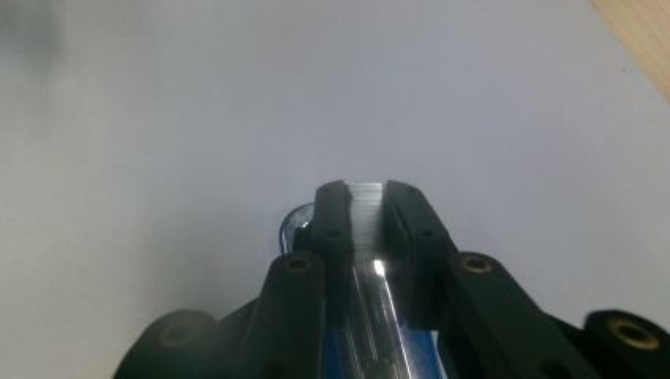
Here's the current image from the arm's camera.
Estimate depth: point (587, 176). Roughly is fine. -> 180mm
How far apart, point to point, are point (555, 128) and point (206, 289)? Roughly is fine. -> 203mm
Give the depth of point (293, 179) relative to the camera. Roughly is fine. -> 180mm
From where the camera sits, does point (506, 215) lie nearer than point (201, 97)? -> yep
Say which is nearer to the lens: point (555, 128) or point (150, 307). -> point (150, 307)
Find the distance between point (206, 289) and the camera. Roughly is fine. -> 157mm
